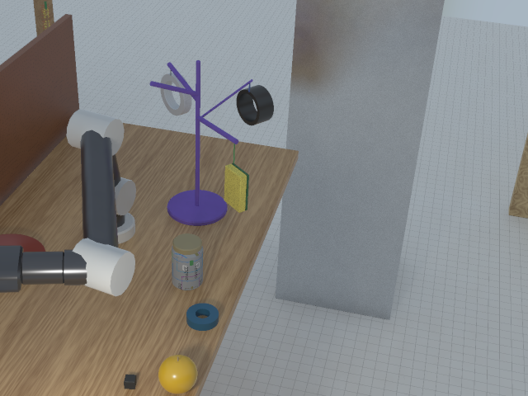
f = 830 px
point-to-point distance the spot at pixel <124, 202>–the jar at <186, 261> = 0.26 meters
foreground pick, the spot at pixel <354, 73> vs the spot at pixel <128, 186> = the spot at pixel <128, 186>
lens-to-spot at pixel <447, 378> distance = 2.83 meters
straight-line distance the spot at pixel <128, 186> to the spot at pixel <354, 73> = 0.92 meters
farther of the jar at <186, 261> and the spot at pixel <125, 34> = the spot at pixel <125, 34>
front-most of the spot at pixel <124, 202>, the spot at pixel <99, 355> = the spot at pixel <99, 355>
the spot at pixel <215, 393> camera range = 2.72 meters
